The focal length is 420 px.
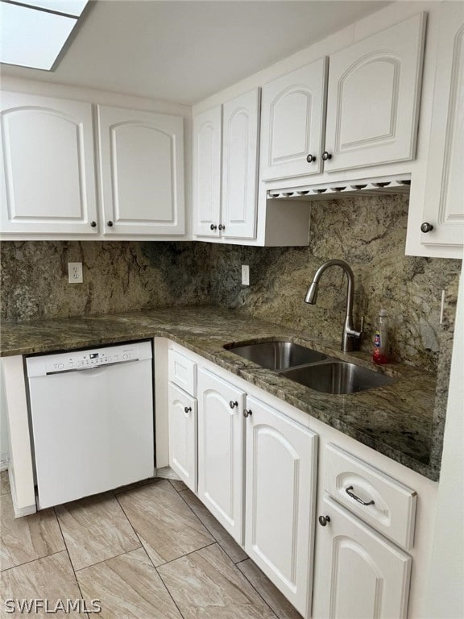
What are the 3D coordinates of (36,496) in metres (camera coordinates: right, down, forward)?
(-0.96, 0.92, 2.06)

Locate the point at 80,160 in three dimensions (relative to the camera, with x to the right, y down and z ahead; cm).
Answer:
(-77, -76, 214)

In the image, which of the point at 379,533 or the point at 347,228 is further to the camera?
the point at 347,228

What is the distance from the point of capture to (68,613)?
158 cm

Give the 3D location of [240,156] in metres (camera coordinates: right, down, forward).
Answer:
(0.04, -0.73, 2.00)

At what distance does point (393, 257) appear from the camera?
5.56 feet

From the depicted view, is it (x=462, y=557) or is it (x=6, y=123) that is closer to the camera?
(x=462, y=557)

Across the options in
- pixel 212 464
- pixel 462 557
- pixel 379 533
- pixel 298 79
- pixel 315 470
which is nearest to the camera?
pixel 462 557

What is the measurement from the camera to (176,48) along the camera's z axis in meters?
1.62

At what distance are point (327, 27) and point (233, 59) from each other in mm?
437

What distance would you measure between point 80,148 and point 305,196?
1.19 m

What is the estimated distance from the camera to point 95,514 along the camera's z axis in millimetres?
2135

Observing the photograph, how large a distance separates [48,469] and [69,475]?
0.11 m

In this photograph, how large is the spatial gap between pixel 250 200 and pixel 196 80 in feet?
2.04

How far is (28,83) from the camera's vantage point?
6.49 feet

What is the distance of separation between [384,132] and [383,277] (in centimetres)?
63

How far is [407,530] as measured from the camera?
1.02m

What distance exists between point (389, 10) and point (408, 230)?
675 mm

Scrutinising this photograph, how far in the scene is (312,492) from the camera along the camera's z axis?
131cm

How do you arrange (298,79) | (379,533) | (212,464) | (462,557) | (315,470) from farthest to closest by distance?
(212,464) > (298,79) > (315,470) > (379,533) > (462,557)

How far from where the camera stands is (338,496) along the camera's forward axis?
4.00ft

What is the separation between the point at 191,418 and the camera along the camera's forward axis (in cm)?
206

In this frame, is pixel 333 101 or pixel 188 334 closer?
pixel 333 101
